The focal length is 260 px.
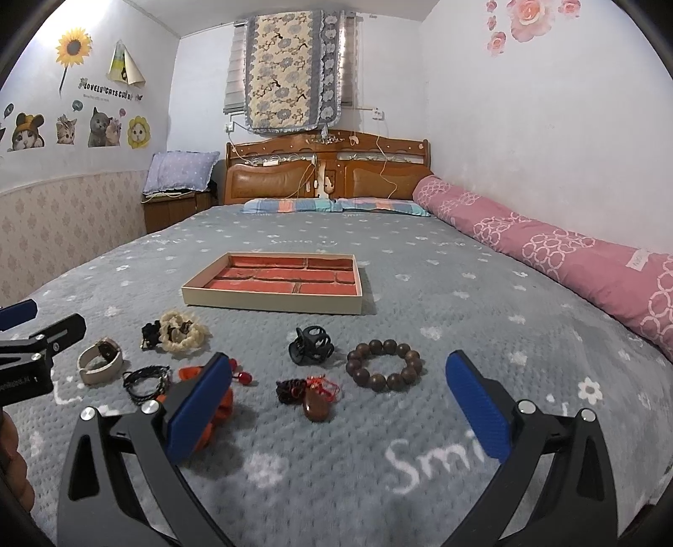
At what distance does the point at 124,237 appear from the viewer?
60.63 inches

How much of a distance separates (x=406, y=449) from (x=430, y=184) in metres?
1.88

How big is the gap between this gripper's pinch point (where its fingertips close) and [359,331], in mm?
261

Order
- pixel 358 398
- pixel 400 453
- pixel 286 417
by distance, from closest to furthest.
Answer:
pixel 400 453 → pixel 286 417 → pixel 358 398

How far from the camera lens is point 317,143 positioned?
2.01 meters

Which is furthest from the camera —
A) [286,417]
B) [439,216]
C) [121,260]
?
[439,216]

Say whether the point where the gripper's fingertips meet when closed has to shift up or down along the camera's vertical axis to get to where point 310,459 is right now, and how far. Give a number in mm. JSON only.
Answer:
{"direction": "down", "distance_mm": 118}

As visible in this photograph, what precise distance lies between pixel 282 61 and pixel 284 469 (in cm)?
260.0

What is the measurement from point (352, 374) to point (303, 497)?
161 mm

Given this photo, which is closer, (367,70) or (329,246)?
(329,246)

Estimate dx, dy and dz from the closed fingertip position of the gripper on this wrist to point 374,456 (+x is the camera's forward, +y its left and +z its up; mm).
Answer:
(53, -31, -118)

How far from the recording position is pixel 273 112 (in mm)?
1844

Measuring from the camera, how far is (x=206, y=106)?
6.066ft

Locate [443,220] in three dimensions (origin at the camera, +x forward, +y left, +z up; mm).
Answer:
(1486, -651, 348)

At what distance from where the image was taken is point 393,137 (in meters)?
2.03

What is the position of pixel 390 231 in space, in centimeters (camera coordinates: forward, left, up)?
(112.2, -23.4, 19.9)

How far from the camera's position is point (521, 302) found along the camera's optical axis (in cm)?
45.3

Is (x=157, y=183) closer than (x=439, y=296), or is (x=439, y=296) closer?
(x=439, y=296)

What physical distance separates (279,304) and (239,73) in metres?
2.44

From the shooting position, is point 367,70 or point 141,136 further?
point 367,70

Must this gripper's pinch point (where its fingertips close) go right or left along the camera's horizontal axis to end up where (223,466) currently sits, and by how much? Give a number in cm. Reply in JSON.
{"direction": "left", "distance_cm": 9.7}

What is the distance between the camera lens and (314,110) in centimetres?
184.6

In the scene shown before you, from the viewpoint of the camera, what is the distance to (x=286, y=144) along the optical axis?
6.580 ft

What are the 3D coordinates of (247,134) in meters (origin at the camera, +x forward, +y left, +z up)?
(1.984, 0.813, 1.274)

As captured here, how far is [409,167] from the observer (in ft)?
6.63

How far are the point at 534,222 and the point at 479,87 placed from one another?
3.309 ft

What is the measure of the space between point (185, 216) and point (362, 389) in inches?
82.06
